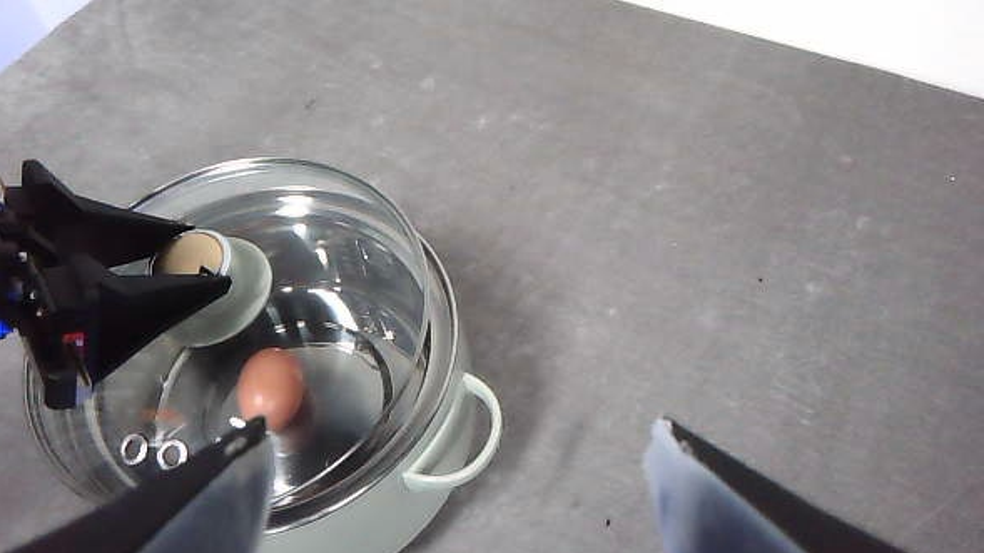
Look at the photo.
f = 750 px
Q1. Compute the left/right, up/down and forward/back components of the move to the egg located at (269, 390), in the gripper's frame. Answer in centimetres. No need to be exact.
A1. left 12; down 16; forward 31

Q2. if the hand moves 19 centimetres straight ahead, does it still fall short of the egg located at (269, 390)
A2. Yes.

